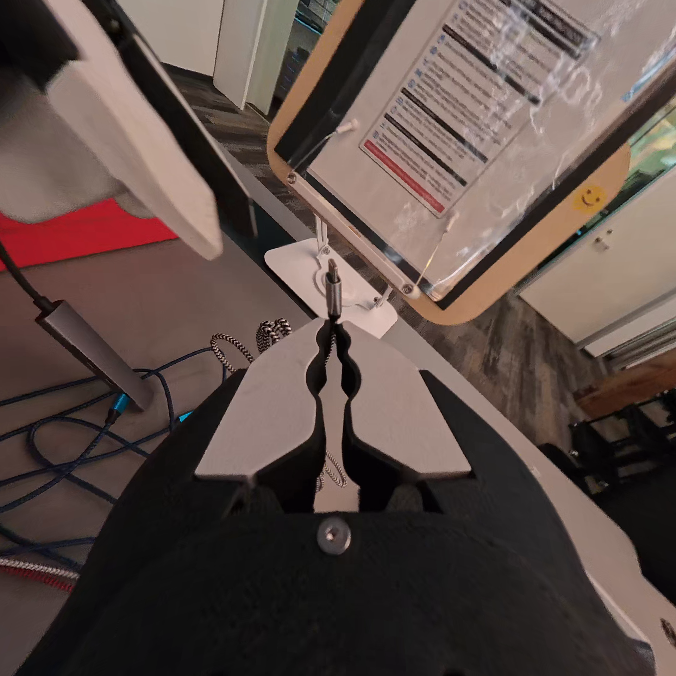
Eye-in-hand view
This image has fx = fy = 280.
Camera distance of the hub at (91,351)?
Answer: 0.200 metres.
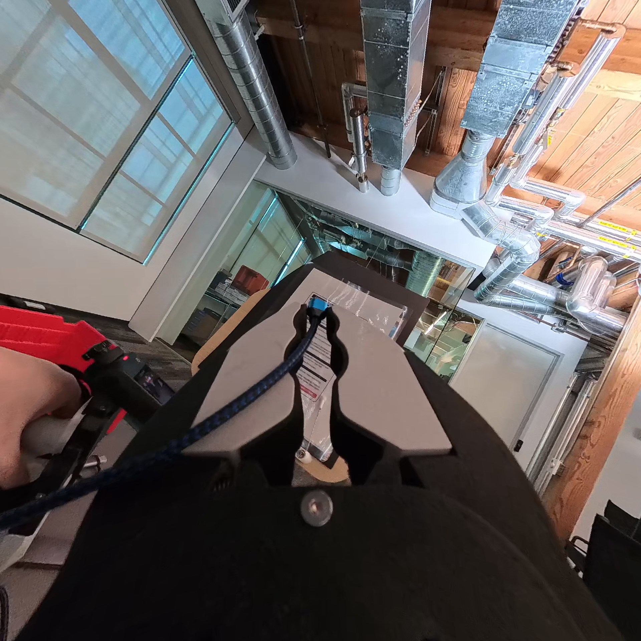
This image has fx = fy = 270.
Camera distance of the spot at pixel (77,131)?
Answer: 2.187 metres.
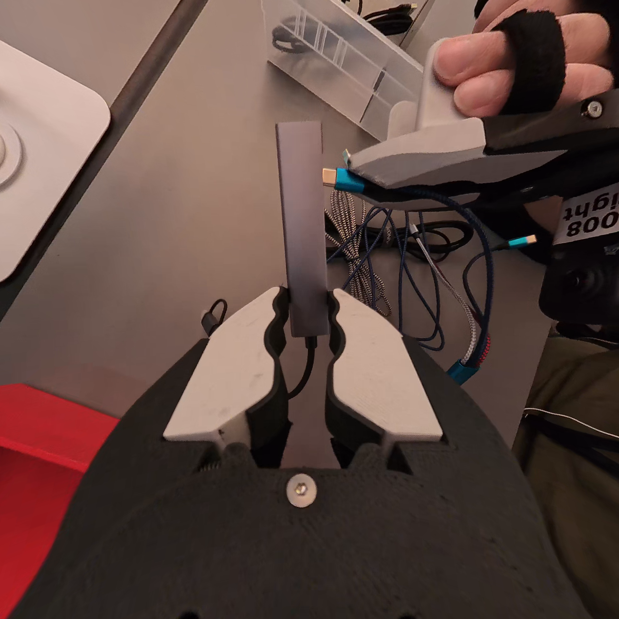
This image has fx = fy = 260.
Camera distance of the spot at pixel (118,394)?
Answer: 0.258 metres.
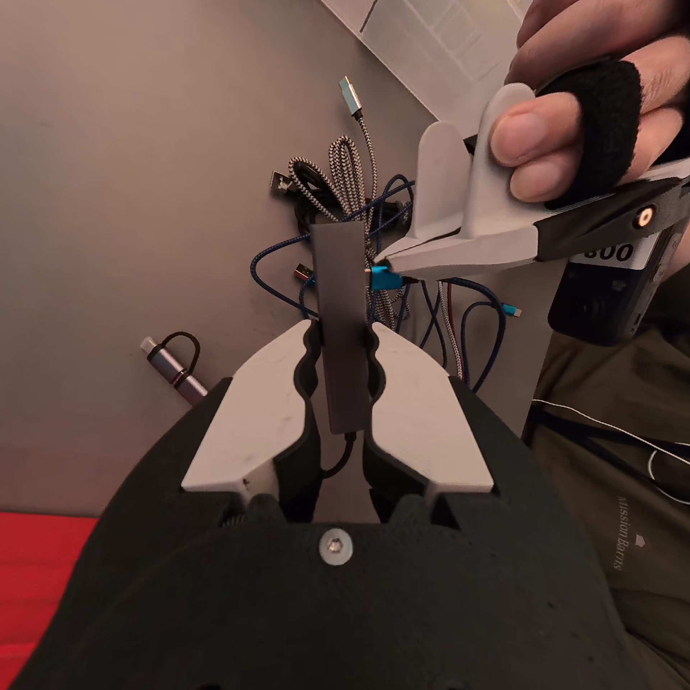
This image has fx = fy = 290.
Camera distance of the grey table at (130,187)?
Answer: 0.193 metres.
